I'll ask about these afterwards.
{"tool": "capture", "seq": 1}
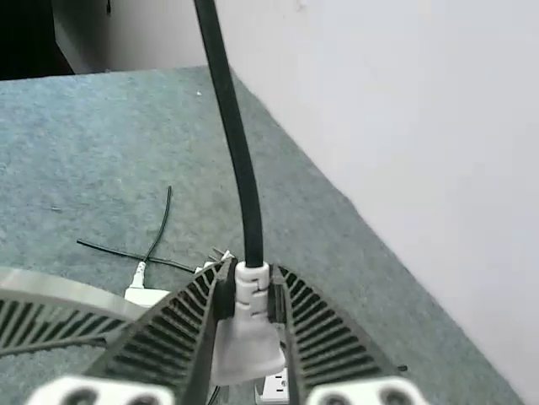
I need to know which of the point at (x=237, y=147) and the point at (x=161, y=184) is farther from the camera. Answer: point at (x=161, y=184)
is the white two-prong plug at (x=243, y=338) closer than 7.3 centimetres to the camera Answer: Nope.
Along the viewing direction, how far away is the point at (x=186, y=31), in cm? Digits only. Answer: 85.2
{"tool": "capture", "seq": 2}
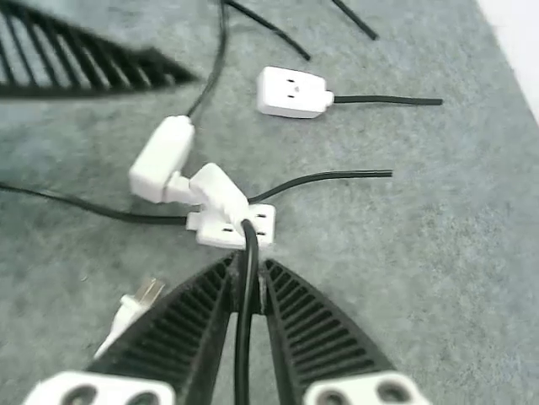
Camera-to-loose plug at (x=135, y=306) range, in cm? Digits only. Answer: 21.6
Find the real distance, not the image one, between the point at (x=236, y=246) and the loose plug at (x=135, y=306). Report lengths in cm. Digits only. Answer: 7.0
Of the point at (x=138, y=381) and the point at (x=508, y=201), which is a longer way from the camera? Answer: point at (x=508, y=201)
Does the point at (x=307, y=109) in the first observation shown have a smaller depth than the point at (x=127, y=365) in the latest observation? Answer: Nope.
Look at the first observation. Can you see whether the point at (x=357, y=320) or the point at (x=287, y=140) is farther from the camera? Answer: point at (x=287, y=140)
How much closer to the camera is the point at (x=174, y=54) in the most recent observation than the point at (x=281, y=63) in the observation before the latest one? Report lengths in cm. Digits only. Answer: 37.6
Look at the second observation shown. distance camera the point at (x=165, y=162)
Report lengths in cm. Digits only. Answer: 22.7
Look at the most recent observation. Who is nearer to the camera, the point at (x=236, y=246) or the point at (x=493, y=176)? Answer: point at (x=236, y=246)
